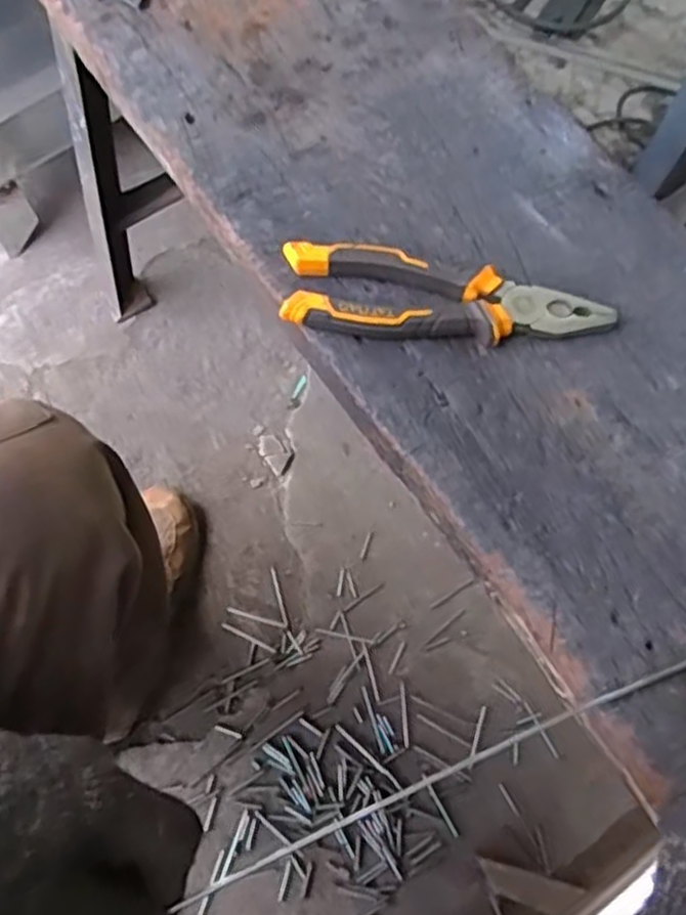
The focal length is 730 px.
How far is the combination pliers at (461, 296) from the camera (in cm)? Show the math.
Opposite edges: (291, 294), (617, 325)
Actual size across the view ≈ 19.5 cm
Size in pixels = √((617 − 291)² + (325 − 294)²) = 327 px
Distance = focal length × actual size / size in pixels = 730 × 19.5 / 327 = 43.5 cm
